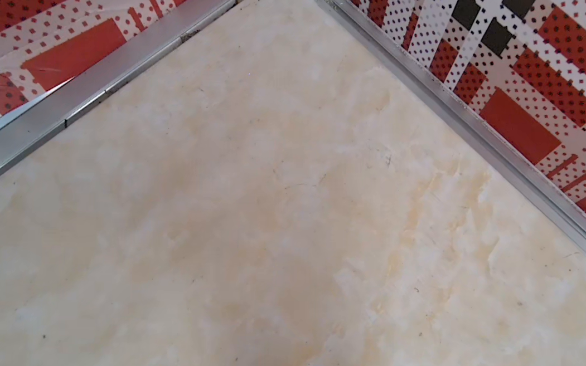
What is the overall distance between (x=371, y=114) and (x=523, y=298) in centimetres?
16.3

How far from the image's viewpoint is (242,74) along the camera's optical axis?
297 mm

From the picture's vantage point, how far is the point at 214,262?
24.5 centimetres

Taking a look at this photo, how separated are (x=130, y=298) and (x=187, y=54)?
6.61 inches

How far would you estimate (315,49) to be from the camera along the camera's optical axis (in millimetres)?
304

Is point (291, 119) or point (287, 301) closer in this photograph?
point (287, 301)

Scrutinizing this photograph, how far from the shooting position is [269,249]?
0.807 feet

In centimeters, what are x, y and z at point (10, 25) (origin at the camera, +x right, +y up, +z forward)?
(-18.0, 9.2, 29.1)

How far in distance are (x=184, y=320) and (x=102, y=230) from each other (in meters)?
0.076

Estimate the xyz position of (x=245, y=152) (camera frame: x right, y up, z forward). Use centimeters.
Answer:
(-3.0, 1.8, 27.3)

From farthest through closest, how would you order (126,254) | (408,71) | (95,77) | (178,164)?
(408,71)
(95,77)
(178,164)
(126,254)

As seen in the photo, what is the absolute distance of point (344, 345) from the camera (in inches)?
8.68

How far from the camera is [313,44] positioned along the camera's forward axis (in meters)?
0.306

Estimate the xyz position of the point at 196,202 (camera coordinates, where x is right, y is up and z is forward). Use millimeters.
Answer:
(-61, -14, 260)

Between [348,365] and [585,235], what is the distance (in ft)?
0.782

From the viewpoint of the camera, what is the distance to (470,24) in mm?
292

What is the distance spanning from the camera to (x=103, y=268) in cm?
24.6

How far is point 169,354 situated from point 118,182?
0.111m

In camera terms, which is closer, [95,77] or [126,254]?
[126,254]

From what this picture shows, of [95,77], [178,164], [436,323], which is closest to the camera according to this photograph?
[436,323]

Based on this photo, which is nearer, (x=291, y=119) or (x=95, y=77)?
(x=291, y=119)

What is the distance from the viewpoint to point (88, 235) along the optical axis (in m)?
0.255

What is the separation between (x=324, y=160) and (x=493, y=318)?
0.502 ft
